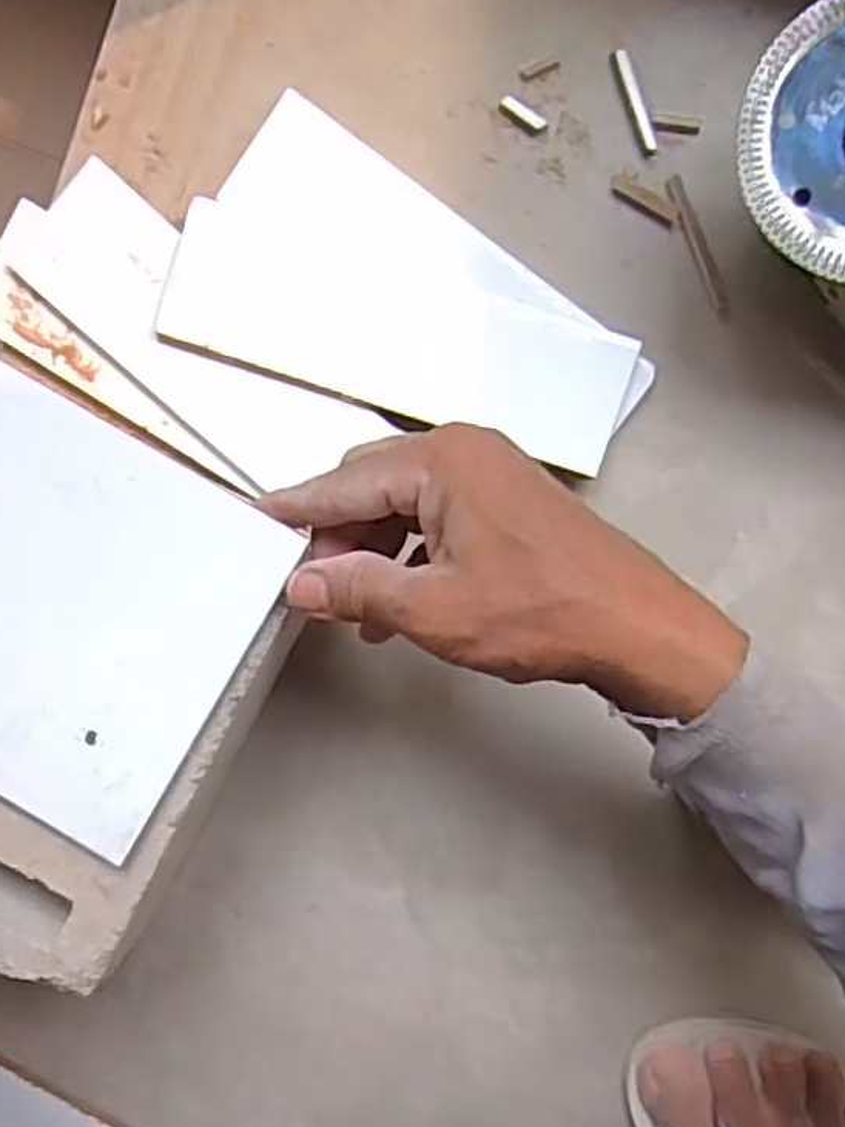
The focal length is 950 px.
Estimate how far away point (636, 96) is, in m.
0.391
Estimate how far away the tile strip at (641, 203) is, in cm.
40.1
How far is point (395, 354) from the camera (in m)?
0.405
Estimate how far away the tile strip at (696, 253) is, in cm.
40.1
